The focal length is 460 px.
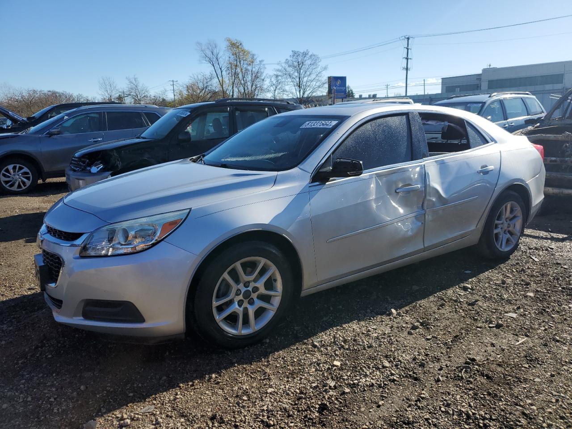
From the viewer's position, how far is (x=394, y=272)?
15.3 feet

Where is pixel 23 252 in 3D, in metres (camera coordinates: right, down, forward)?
(-3.25, 0.47, 5.62)

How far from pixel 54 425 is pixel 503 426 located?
241 centimetres

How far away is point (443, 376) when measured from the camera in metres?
2.87

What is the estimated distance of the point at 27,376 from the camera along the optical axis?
9.66 ft

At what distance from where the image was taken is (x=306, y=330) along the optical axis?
350 centimetres

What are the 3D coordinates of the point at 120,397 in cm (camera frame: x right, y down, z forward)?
(-99, 109, 273)

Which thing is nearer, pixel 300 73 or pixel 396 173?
pixel 396 173

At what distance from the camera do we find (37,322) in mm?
3678

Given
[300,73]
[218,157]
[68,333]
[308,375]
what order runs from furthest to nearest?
[300,73], [218,157], [68,333], [308,375]

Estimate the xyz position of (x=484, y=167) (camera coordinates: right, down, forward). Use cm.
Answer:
(196, -46, 450)

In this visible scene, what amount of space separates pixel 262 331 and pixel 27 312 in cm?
214

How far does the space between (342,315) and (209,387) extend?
1343 mm

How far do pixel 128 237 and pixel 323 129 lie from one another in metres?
1.85

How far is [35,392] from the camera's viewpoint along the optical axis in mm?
2771

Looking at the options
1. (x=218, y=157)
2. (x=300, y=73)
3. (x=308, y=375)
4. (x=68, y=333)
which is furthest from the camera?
(x=300, y=73)

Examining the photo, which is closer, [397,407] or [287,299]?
[397,407]

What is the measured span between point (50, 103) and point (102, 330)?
41.2 metres

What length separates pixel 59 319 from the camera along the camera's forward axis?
303 cm

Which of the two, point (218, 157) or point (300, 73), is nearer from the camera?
point (218, 157)

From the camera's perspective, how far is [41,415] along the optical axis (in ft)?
8.41

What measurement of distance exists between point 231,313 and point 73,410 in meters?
1.08

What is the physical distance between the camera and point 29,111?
120 ft
